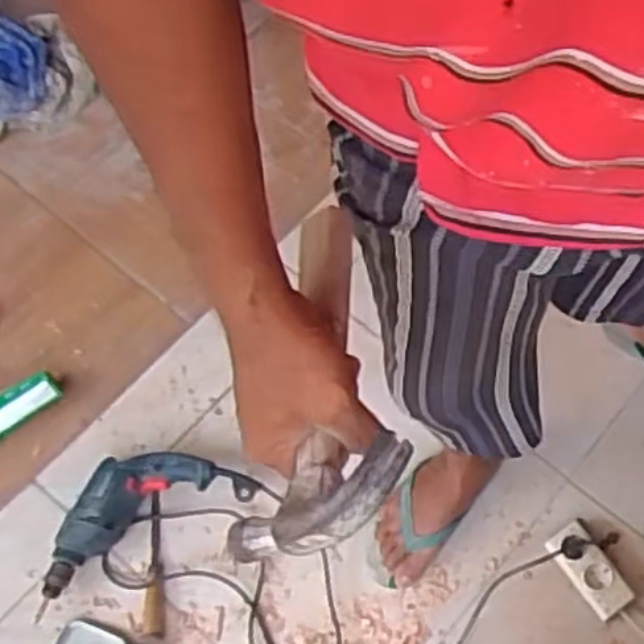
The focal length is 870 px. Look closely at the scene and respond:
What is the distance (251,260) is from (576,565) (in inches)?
33.08

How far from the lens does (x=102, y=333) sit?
1.516 meters

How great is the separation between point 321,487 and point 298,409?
0.155 ft

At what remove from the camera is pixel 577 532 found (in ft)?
3.900

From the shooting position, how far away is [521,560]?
1214 millimetres

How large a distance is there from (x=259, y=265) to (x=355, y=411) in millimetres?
101

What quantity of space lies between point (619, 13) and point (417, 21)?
3.02 inches

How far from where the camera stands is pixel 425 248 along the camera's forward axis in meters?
0.687

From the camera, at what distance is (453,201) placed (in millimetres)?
615

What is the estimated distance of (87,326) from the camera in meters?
1.529

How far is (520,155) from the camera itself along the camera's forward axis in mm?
447

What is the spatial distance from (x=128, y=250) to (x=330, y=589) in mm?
683

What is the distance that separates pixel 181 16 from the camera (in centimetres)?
47.6

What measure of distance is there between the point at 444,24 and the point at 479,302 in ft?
1.378

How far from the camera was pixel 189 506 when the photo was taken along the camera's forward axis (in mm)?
1343

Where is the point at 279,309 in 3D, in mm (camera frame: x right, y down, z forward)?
(-21, -6, 529)

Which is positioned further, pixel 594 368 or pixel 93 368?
pixel 93 368

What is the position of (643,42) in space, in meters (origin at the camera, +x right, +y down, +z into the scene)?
(0.116, -0.101, 0.306)

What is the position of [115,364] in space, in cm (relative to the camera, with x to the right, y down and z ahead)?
(-31.6, 7.2, 149.0)
